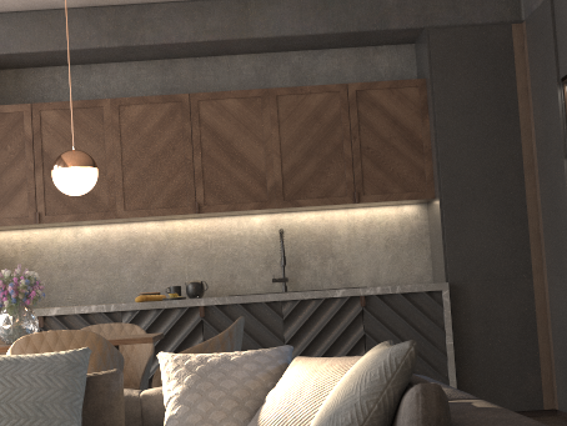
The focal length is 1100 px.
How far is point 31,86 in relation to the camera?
817 cm

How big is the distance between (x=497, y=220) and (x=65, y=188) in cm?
334

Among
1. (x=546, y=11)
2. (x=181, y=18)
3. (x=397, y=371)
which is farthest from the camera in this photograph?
(x=181, y=18)

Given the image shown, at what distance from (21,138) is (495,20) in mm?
3454

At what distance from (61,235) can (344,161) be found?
215 centimetres

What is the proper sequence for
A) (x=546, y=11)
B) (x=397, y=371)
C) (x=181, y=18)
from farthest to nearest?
(x=181, y=18)
(x=546, y=11)
(x=397, y=371)

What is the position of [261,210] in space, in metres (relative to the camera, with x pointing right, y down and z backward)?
(-0.16, -0.02, -7.88)

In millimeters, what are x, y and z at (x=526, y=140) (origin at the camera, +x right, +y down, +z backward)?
(1691, -505, -7771)

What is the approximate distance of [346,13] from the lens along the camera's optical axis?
25.6 feet

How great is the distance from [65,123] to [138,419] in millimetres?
4103

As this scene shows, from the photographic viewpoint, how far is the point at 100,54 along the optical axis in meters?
7.92

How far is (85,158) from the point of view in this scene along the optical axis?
5.64 m

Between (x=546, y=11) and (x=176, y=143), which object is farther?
(x=176, y=143)

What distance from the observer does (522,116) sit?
7783 mm

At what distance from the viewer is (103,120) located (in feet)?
25.7

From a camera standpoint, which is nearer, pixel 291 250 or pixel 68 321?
pixel 68 321

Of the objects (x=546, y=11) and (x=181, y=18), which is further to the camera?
(x=181, y=18)

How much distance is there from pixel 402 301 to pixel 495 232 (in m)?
0.81

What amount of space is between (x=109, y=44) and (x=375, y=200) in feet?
7.14

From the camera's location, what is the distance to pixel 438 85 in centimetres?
778

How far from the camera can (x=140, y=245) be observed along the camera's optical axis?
811 cm

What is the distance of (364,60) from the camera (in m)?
8.29

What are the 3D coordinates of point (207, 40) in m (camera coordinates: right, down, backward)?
(-0.53, -1.21, -7.76)
